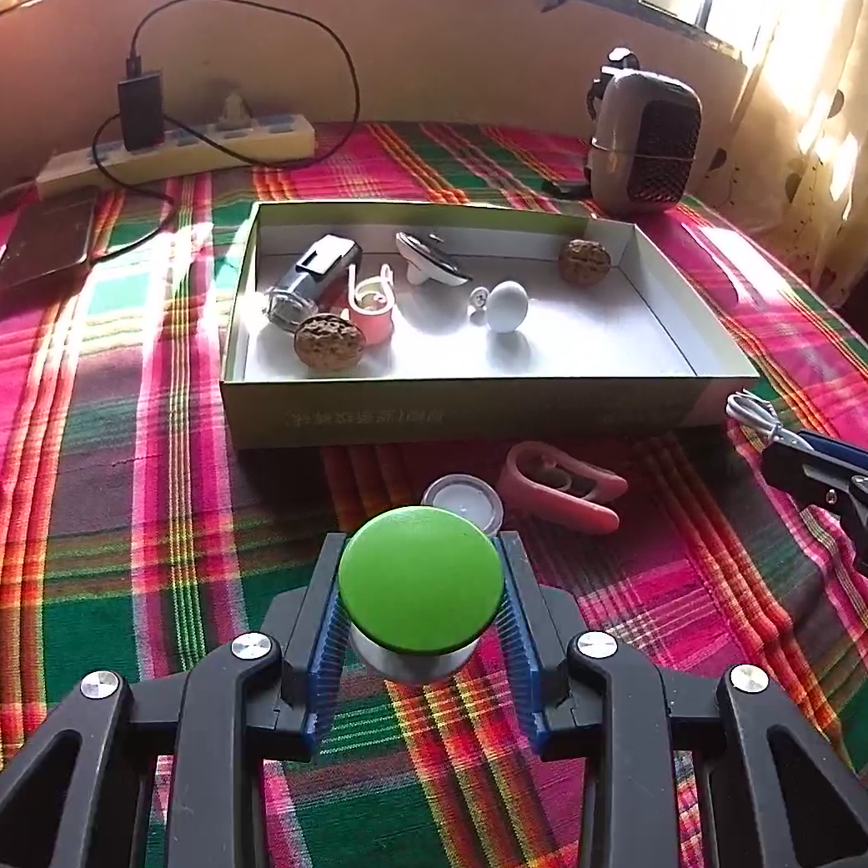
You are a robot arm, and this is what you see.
To spot the power strip near the beginning of an edge-to-edge sweep of the photo, should the sweep begin at the left or right edge? Left
With zero at the image's left edge, would a horizontal ruler reading at the power strip exceed one at the white ball? No
Would an on-camera flash light the power strip less strongly than the white ball? Yes
Which side of the green-capped jar, right or left in the camera view, faces away from the pink clip? Left
